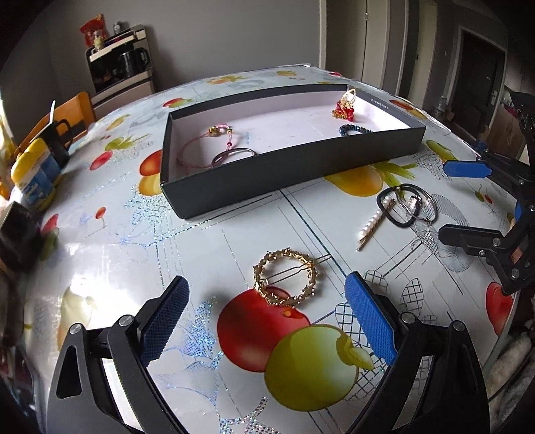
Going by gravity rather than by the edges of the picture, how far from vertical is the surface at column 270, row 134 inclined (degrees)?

90°

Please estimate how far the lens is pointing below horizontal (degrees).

51°

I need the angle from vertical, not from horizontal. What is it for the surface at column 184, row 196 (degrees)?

3°

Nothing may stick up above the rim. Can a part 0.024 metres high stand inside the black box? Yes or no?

yes

